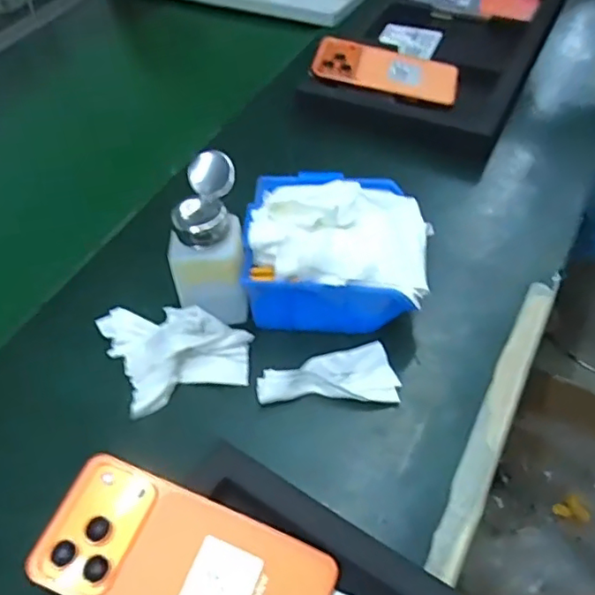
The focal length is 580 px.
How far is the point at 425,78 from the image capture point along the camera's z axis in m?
0.638

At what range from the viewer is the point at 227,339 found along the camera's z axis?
1.483ft

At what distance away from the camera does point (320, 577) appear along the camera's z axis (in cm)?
33.8

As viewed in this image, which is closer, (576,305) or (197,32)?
(197,32)

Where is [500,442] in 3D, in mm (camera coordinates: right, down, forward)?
(142, 101, 406)

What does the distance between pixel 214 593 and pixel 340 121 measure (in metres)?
0.495

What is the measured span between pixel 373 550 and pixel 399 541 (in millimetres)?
36

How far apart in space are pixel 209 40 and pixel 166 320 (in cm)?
62.4

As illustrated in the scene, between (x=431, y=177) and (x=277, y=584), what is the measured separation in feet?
1.450

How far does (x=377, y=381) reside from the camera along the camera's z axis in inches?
17.18

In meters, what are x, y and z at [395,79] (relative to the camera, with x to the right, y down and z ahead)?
(0.107, -0.236, 0.632)

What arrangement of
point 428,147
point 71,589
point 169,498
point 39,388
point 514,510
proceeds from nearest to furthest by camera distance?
point 71,589 → point 169,498 → point 39,388 → point 428,147 → point 514,510

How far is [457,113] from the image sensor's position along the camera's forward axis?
0.607 metres

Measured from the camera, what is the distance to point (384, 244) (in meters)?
0.435

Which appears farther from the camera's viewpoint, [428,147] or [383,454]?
[428,147]

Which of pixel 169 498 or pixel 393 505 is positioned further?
pixel 393 505

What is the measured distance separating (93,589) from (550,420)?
608 mm

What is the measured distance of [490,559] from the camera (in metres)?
0.806

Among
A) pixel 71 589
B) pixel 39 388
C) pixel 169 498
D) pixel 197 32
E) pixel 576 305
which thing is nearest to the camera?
pixel 71 589

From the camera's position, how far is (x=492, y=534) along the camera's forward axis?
818 millimetres

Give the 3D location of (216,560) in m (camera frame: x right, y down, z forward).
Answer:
(-0.047, 0.151, 0.335)

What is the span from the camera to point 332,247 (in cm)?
41.3

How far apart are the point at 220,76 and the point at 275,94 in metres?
0.340
